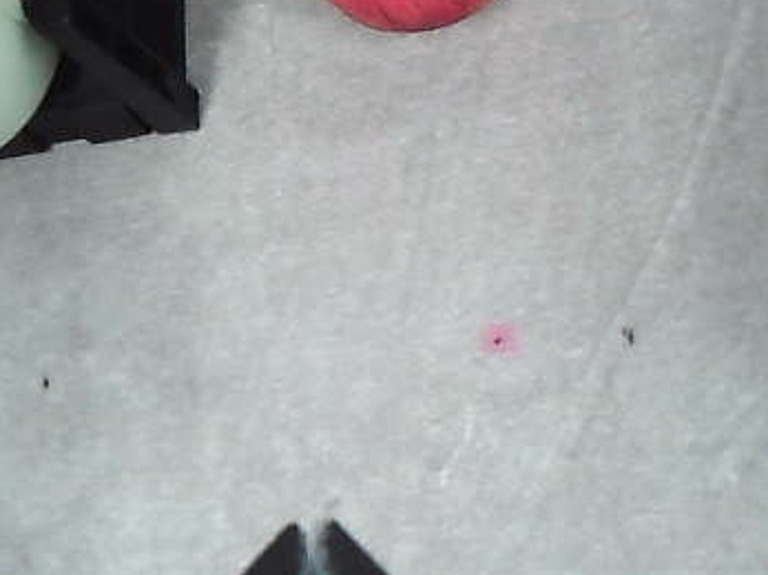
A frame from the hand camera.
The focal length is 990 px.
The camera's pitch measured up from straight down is 20 degrees.
